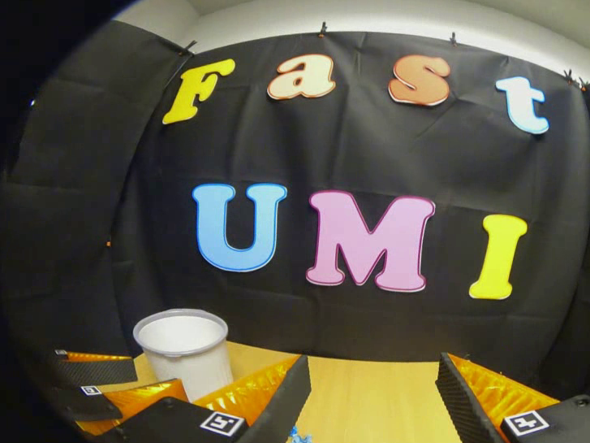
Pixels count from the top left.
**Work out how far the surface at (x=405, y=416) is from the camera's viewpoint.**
0.460 metres

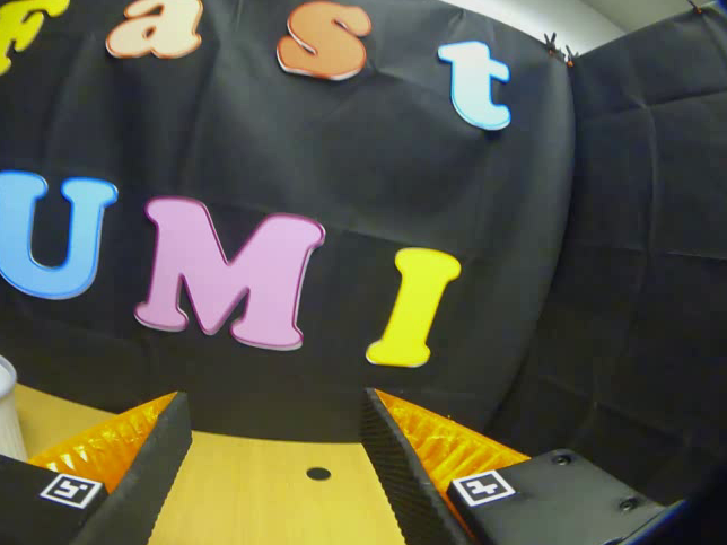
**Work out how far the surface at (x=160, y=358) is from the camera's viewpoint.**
0.644 metres

